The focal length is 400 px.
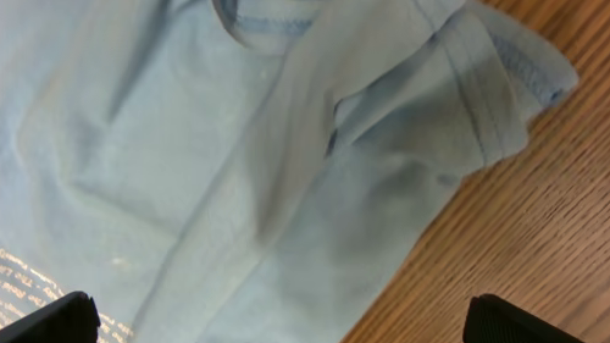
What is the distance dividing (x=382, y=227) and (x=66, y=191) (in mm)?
177

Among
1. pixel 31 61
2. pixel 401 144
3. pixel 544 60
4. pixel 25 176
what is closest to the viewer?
pixel 544 60

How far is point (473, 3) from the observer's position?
15.7 cm

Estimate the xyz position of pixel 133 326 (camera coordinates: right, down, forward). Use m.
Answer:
(-0.107, 0.097, 0.240)

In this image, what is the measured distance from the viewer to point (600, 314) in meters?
0.188

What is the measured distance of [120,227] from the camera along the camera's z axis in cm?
22.0

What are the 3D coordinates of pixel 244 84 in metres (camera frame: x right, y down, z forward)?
(-0.028, -0.041, 0.184)

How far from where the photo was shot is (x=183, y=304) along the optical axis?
8.93 inches

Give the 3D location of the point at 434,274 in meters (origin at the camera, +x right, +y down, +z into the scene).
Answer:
(0.063, 0.050, 0.196)

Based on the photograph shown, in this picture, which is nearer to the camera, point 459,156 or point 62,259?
point 459,156

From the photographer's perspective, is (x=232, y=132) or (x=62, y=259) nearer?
(x=232, y=132)

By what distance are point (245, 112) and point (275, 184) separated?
0.038 meters

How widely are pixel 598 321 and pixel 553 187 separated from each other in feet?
0.229

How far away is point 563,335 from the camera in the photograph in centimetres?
7.2

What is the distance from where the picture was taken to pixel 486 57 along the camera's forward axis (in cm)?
15.7

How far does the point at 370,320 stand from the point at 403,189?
0.074 meters

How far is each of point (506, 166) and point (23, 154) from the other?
0.829 feet

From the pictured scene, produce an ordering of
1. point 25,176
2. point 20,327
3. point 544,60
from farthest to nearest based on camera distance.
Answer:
point 25,176 > point 544,60 > point 20,327

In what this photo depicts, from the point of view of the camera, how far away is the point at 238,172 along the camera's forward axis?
19.7cm

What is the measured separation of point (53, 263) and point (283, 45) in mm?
196

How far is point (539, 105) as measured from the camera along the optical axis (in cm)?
16.0

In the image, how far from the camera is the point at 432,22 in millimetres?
160

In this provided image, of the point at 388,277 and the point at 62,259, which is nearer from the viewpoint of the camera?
the point at 388,277
